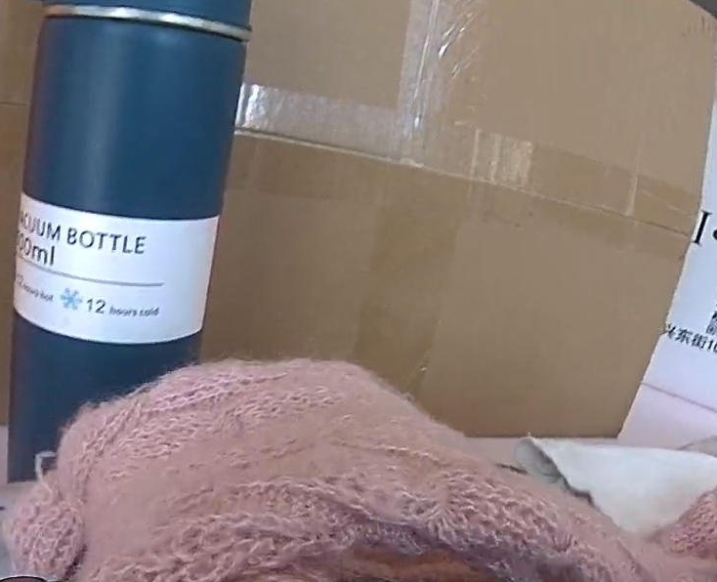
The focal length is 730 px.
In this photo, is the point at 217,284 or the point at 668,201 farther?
the point at 668,201

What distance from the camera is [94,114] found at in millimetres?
191

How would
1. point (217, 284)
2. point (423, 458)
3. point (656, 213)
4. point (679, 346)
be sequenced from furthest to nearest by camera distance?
point (679, 346), point (656, 213), point (217, 284), point (423, 458)

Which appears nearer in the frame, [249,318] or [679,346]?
[249,318]

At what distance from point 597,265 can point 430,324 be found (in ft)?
0.364

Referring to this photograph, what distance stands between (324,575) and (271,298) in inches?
8.98

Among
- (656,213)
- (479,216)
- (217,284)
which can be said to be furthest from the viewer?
(656,213)

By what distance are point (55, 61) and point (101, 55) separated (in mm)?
16

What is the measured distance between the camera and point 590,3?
0.350m

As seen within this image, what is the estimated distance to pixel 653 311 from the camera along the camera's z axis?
428 millimetres

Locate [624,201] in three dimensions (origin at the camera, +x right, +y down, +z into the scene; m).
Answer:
(0.152, -0.052, 0.392)

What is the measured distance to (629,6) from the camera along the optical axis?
0.362 meters

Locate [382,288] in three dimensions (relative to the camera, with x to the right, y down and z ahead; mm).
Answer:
(11, -1, 342)

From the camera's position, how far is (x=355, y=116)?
30.9cm

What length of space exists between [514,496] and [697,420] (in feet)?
1.660

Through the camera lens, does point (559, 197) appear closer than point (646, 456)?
No

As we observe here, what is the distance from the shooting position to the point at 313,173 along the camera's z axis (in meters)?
0.308

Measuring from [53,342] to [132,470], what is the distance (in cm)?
11.2

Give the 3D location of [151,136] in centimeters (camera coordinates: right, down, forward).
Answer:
(-5.7, -4.5, 19.8)

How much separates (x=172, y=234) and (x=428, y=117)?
158 millimetres

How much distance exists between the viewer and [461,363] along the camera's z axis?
379 mm

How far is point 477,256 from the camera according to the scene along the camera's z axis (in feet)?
1.181

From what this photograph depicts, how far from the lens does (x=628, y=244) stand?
0.402m
